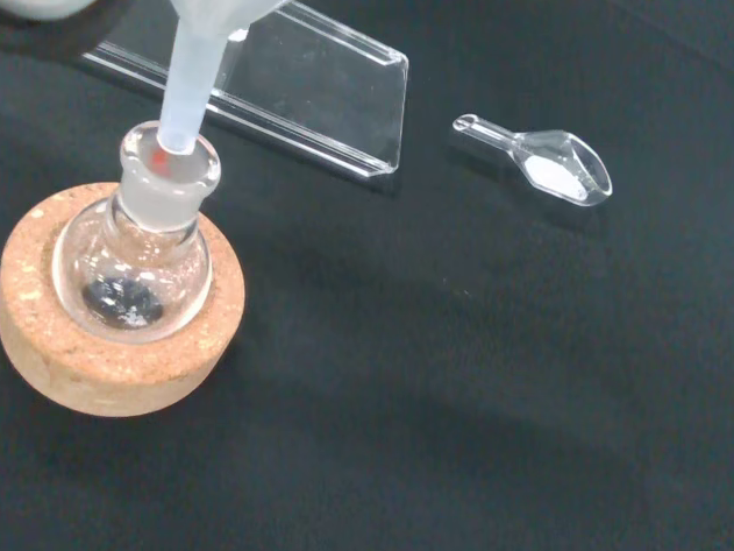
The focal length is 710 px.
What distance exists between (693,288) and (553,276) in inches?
4.50

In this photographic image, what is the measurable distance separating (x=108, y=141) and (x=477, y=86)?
9.45 inches

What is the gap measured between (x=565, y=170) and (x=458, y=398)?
0.17 metres

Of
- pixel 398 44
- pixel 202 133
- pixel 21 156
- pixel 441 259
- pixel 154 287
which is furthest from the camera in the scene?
pixel 398 44

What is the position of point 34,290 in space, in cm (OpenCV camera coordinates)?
(-10.3, 0.5, 22.3)

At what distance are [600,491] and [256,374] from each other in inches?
6.58

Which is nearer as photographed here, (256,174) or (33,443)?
(33,443)

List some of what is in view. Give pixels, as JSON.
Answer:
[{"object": "small clear scoop", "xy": [541, 157]}, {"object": "small clear round-bottom flask", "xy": [143, 265]}, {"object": "cork ring stand", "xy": [105, 359]}]

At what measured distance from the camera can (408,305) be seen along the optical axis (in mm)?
330

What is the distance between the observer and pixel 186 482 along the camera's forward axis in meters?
0.24

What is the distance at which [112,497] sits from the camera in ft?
0.76

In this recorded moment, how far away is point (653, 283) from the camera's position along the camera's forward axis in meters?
0.43

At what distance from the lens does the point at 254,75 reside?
1.185ft

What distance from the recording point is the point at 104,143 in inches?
11.83

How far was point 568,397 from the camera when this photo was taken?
346 mm

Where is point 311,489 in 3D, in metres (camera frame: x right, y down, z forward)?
(-0.021, 0.079, 0.263)

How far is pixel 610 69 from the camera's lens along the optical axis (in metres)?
0.54

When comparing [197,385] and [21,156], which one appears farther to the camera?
[21,156]
